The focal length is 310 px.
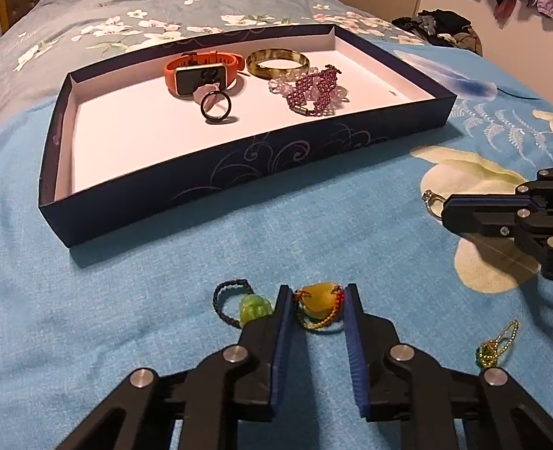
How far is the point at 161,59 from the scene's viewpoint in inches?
10.02

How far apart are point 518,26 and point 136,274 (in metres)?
1.819

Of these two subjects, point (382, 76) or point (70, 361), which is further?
point (382, 76)

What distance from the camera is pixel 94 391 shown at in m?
0.099

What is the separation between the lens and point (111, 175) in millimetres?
176

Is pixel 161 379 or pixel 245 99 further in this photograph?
pixel 245 99

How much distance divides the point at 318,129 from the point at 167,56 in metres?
0.190

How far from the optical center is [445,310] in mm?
129

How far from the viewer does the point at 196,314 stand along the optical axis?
0.414 ft

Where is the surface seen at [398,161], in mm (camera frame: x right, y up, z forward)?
(82, 43, 197)

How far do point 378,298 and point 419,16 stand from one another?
71.88 inches

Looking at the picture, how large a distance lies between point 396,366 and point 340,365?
4.6 centimetres

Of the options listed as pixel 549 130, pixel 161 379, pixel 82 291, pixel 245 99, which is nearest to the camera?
pixel 161 379

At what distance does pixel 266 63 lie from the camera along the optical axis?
11.18 inches

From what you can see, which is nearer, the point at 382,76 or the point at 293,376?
the point at 293,376

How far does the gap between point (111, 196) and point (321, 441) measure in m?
0.139

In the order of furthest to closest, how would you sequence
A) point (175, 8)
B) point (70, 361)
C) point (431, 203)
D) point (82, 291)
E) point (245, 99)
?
point (175, 8), point (245, 99), point (431, 203), point (82, 291), point (70, 361)

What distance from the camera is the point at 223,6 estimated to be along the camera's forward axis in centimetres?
81.8

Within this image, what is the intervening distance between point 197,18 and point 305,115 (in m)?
0.732

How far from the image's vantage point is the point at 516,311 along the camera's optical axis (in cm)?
12.5

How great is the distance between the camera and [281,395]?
0.254ft

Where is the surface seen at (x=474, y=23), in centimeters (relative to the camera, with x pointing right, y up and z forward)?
(106.5, 113.0, 119.3)

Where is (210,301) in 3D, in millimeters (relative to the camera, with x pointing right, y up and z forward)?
(-29, -33, 130)
